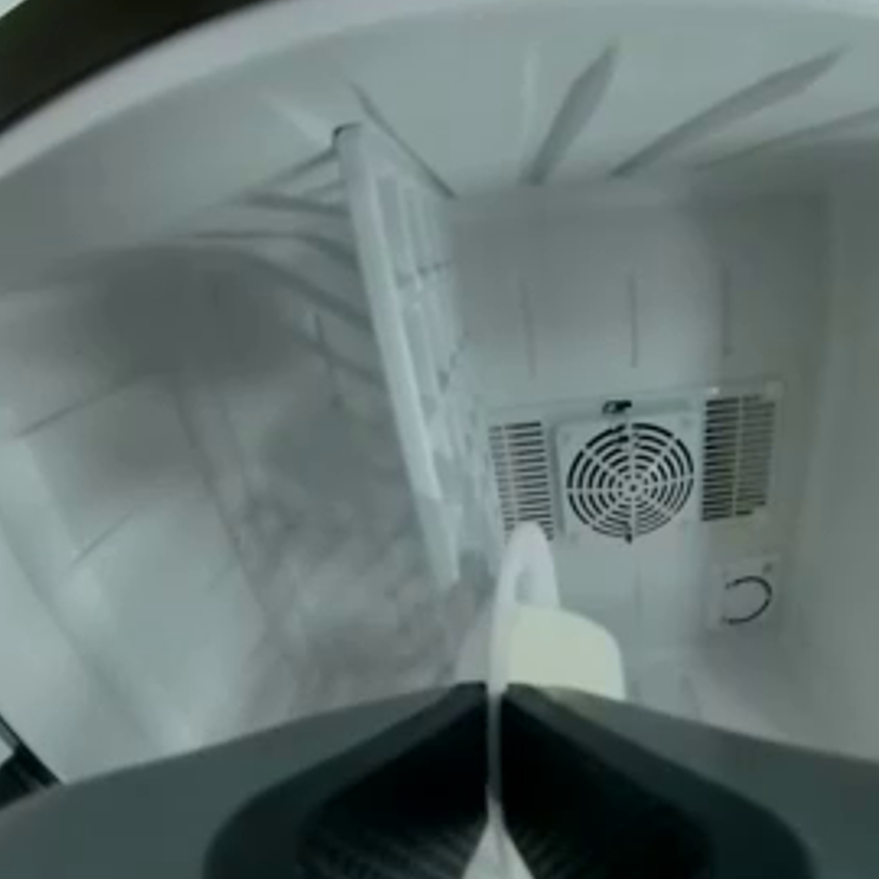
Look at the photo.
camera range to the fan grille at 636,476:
29.1 cm
